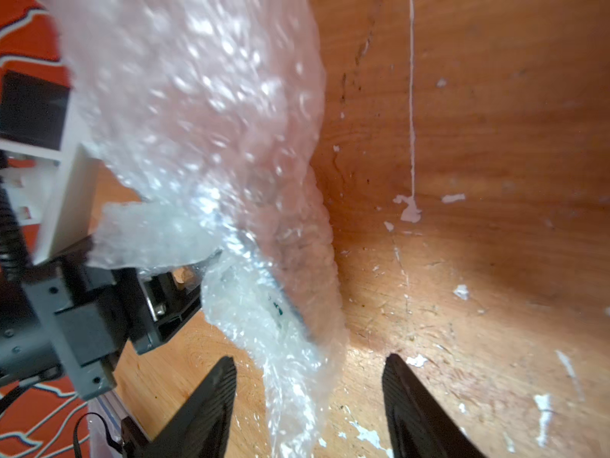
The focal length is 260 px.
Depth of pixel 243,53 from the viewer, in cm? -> Roughly 7.7 centimetres
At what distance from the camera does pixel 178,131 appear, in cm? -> Roughly 8.1 centimetres
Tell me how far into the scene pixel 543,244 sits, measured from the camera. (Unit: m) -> Roughly 0.106 metres
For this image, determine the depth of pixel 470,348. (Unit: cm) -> Roughly 12.6 centimetres
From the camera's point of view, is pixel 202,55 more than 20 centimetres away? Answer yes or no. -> No
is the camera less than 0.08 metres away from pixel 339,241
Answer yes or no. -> No
